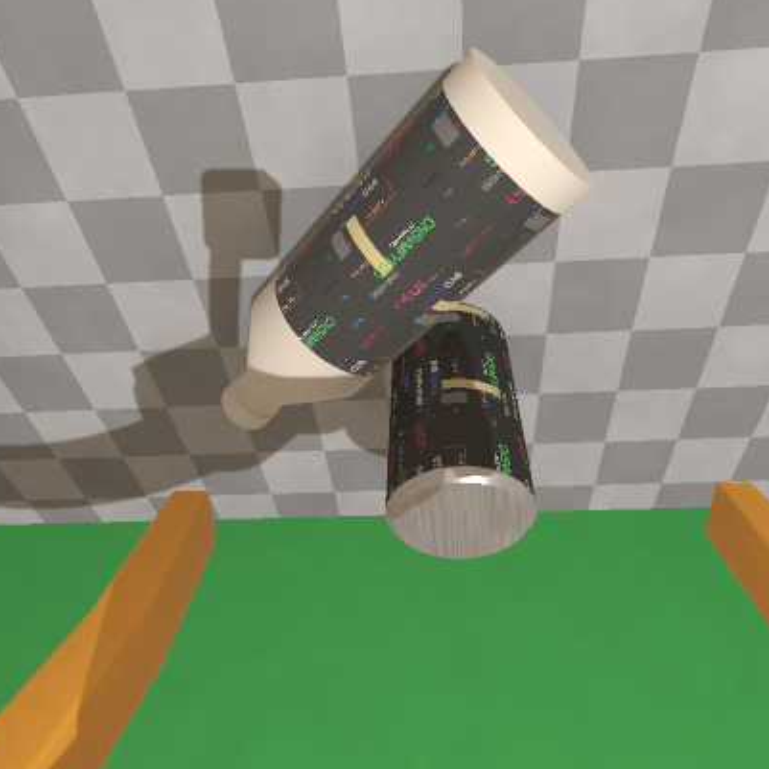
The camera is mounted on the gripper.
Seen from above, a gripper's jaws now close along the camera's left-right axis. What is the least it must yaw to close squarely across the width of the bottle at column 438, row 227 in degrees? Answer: 37
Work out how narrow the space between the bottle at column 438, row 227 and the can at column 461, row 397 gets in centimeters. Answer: 0.7
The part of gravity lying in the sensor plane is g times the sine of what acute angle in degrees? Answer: 44
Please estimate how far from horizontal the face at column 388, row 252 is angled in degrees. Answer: 26
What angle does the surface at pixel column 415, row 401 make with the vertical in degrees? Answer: 0
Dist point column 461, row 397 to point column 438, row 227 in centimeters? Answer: 8.2
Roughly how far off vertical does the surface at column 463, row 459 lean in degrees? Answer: 2
